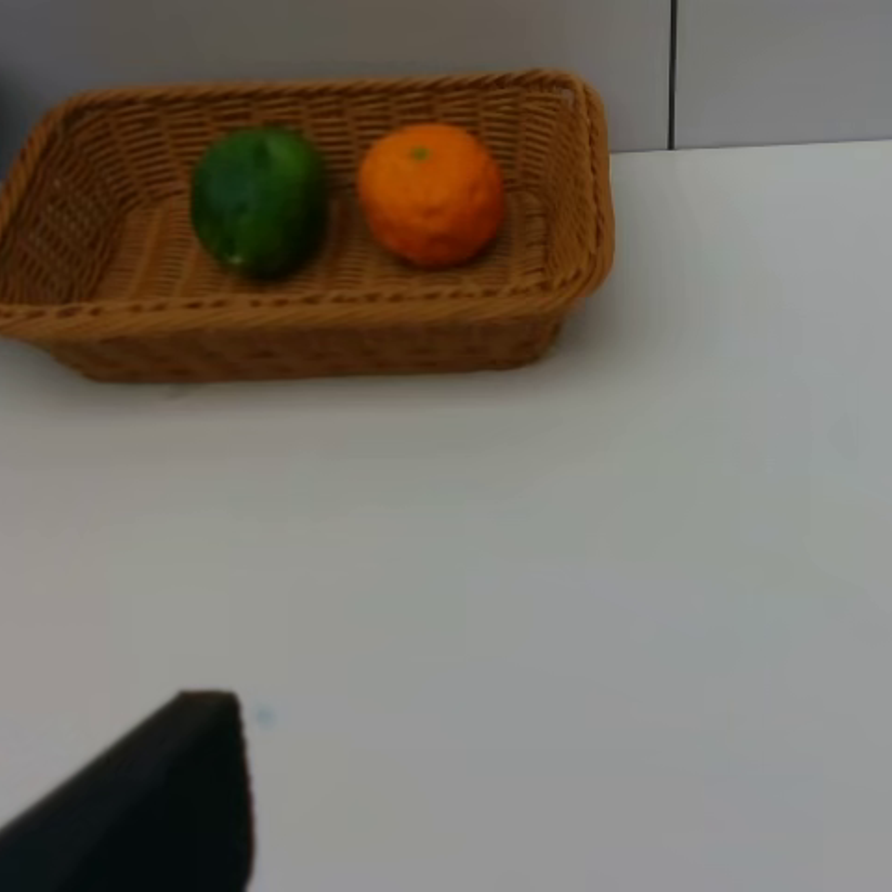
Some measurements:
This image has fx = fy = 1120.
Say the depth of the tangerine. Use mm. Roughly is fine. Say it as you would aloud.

five hundred fifty millimetres

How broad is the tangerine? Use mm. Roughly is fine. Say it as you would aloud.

seventy-three millimetres

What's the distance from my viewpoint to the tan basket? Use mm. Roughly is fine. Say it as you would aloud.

five hundred seven millimetres

